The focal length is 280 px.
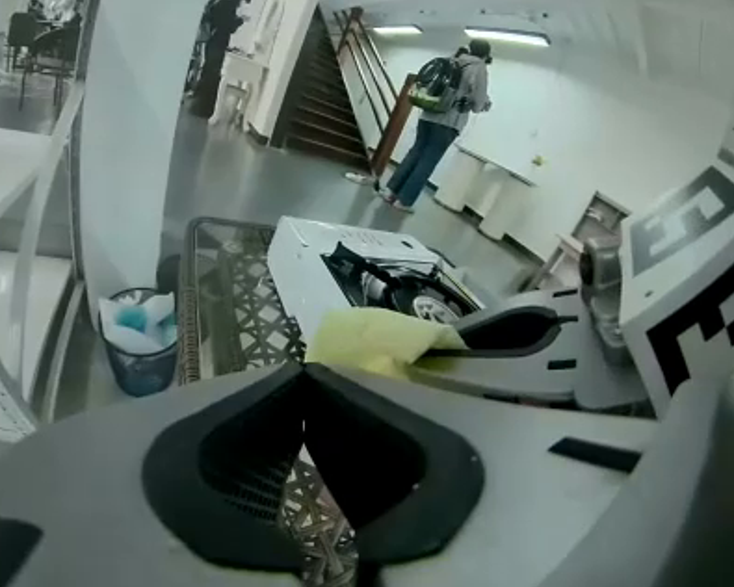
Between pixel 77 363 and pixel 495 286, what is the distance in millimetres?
2586

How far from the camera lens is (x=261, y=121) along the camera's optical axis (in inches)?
86.78

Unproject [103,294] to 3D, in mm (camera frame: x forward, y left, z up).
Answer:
(607, 761, -49)

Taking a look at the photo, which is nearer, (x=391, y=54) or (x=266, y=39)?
(x=266, y=39)

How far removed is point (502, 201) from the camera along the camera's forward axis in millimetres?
3026

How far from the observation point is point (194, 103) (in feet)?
6.868

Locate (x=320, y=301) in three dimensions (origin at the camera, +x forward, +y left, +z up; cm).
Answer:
(27.0, 4.4, -0.9)

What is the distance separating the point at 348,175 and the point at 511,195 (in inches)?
72.89

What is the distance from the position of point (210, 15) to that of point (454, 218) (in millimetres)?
3457

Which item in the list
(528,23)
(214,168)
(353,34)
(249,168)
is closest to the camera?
(214,168)

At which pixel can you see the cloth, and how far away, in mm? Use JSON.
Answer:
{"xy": [372, 339], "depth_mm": 170}

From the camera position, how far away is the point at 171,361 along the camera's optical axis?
60.9cm

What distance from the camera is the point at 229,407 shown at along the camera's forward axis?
0.070 metres

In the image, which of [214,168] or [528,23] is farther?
[528,23]

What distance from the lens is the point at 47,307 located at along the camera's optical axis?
47.2 centimetres

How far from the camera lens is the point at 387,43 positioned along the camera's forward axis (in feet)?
12.177

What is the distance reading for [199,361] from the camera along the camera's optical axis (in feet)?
0.772

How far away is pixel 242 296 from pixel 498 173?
358.9cm
